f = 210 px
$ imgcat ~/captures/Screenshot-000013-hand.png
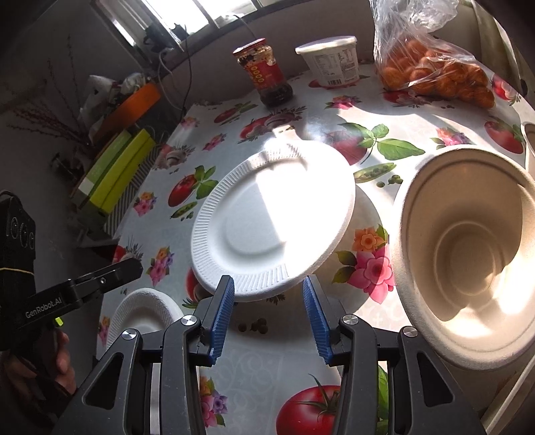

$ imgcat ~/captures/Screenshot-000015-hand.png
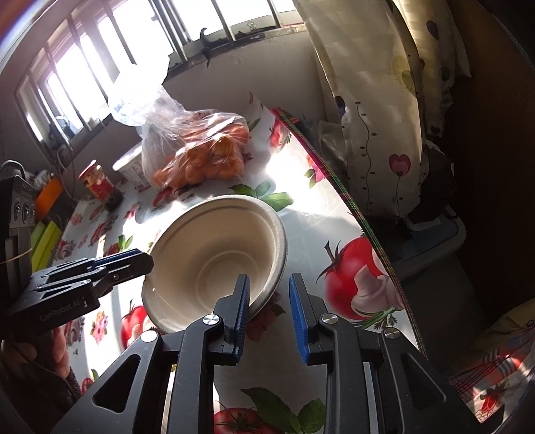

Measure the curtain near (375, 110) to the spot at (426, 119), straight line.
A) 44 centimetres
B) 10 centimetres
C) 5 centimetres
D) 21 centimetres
A
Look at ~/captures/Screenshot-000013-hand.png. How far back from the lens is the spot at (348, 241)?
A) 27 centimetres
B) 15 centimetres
B
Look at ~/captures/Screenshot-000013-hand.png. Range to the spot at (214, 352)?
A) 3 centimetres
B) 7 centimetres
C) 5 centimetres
B
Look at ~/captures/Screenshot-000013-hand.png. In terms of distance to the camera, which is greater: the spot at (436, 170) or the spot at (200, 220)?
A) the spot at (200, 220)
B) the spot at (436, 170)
A
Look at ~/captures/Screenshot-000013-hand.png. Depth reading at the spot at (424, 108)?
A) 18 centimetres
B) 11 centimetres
A
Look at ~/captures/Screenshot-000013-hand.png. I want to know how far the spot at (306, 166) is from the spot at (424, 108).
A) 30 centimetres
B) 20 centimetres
B
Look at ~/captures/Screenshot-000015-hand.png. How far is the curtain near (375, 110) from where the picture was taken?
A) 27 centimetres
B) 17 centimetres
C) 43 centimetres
A
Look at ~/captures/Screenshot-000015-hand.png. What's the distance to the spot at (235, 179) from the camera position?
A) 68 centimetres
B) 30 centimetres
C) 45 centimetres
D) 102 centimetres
B
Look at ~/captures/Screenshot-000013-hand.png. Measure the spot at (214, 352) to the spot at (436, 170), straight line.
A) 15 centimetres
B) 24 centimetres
A
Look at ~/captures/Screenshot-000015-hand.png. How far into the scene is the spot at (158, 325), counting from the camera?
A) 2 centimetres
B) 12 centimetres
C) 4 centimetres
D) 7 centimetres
B
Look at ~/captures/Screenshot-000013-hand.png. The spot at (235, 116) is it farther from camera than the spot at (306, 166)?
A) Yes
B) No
A
